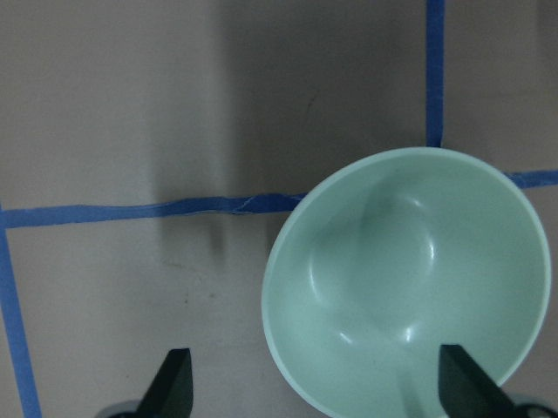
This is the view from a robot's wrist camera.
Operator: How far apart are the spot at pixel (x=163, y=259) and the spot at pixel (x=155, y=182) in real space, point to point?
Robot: 4.3 centimeters
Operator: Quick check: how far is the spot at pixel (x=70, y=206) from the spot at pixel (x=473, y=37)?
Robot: 23.2 centimeters
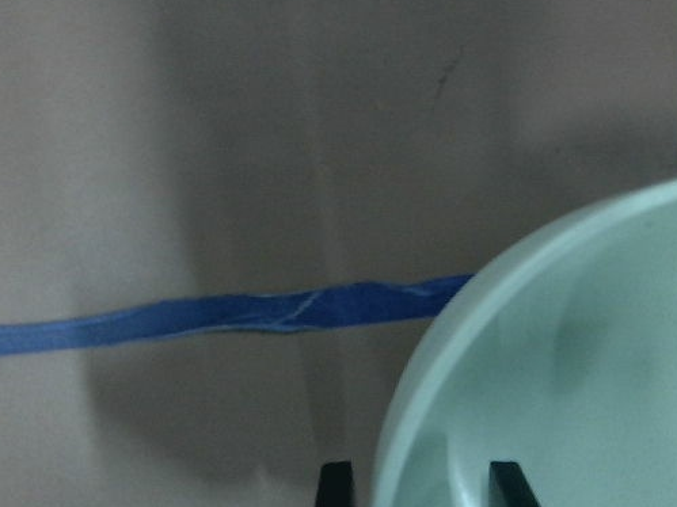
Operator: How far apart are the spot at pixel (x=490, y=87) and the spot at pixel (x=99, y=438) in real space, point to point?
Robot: 12.7 centimeters
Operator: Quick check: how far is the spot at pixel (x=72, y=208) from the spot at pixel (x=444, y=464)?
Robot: 10.4 centimeters
